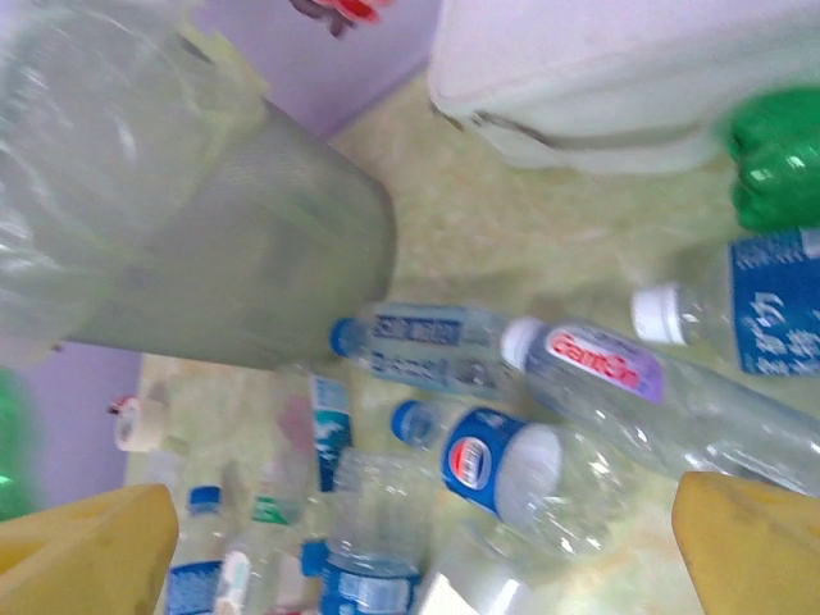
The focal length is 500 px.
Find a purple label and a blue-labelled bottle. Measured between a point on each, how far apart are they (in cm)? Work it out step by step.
Purple label: at (605, 355), depth ≈ 24.5 cm
Blue-labelled bottle: at (440, 349), depth ≈ 30.8 cm
Offset across the image ≈ 7.8 cm
Depth offset = 30.8 - 24.5 = 6.3 cm
Straight-line distance = √(offset across the image² + depth offset²) = √(7.8² + 6.3²) = 10.0 cm
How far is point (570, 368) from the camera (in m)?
0.254
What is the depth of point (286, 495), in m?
0.378
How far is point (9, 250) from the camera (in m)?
0.235
